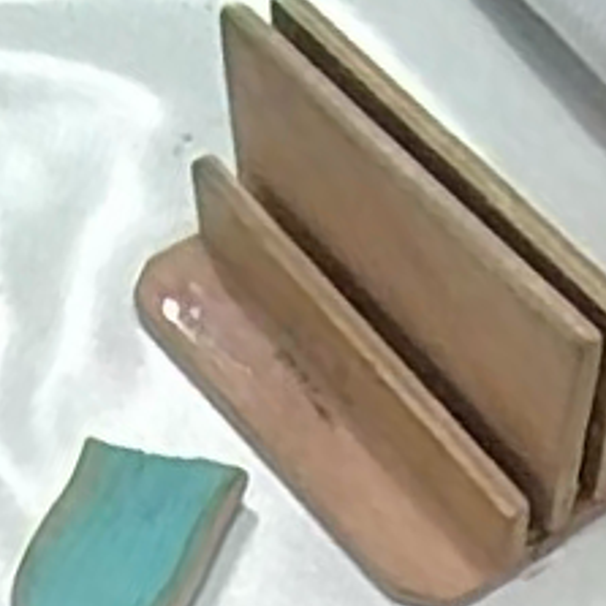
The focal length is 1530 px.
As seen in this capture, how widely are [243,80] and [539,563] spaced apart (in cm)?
20.8

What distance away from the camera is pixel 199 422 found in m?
0.577

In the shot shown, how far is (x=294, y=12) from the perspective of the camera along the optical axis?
548 mm

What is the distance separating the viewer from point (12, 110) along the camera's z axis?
0.679m

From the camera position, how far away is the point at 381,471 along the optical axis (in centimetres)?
55.2

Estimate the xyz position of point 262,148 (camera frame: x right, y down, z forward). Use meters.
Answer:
(-0.015, -0.058, 0.579)

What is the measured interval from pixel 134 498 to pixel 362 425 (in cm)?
8.7

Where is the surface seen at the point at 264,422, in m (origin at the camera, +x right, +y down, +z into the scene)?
(-0.014, 0.045, 0.574)

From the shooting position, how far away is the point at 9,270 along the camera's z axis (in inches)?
24.77

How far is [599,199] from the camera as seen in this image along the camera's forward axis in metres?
0.657

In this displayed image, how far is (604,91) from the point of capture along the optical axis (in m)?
0.647

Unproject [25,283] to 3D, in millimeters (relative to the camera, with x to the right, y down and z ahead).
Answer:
(-112, -7, 626)

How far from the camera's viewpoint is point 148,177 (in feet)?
2.154

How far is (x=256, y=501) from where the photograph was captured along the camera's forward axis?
55.9 centimetres

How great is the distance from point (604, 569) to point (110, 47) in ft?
1.115

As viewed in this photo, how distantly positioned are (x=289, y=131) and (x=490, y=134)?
0.551 ft
